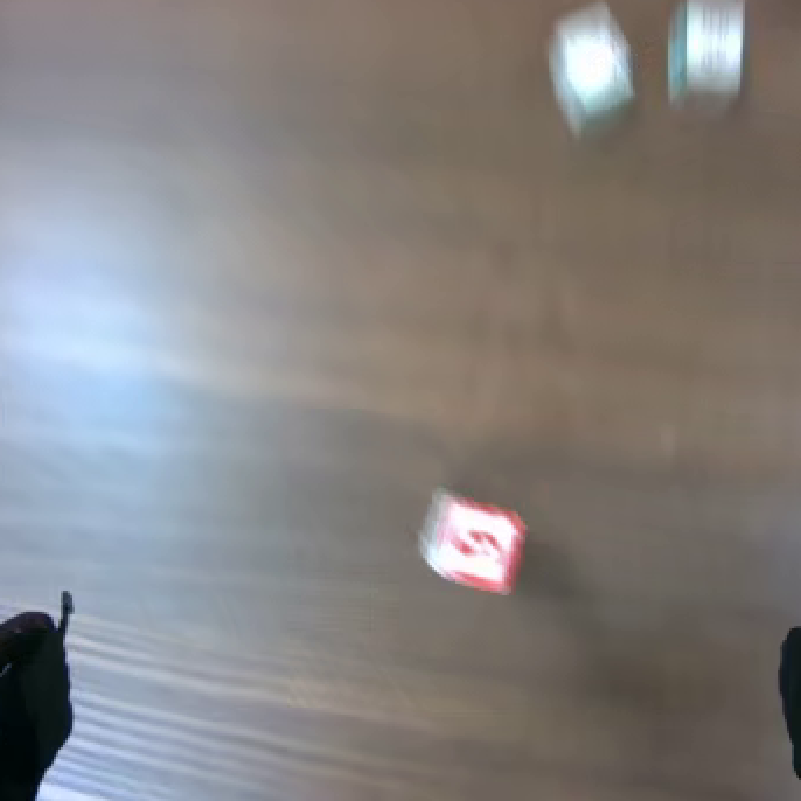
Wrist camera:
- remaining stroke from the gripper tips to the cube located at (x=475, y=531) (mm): 173
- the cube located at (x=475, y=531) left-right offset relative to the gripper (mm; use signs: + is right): 15
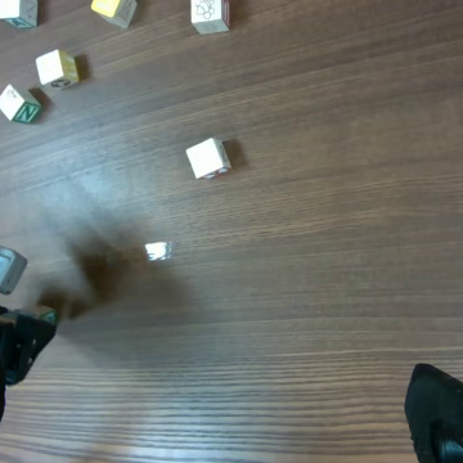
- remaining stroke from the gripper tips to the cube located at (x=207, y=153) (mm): 326
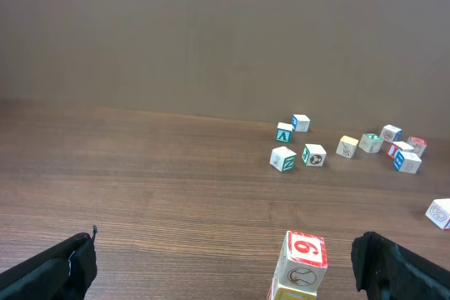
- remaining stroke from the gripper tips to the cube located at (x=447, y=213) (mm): 223
